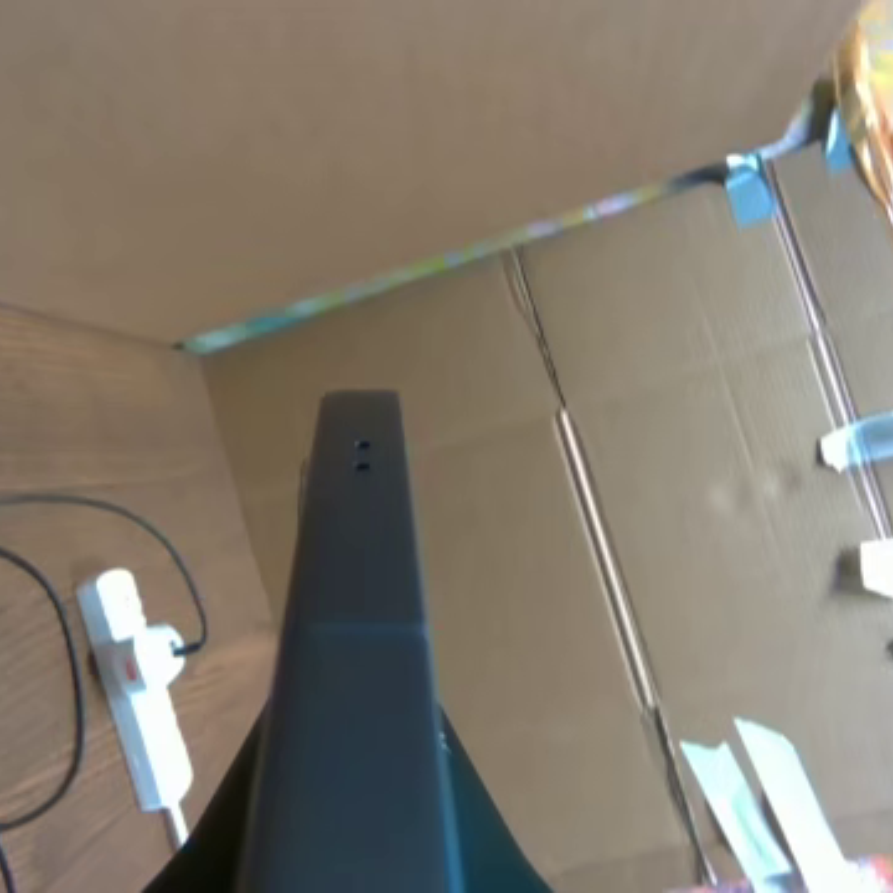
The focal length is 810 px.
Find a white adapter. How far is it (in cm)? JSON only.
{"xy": [135, 648], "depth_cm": 67.2}
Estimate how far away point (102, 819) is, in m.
0.64
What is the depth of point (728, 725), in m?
0.95
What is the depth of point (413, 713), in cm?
7.3
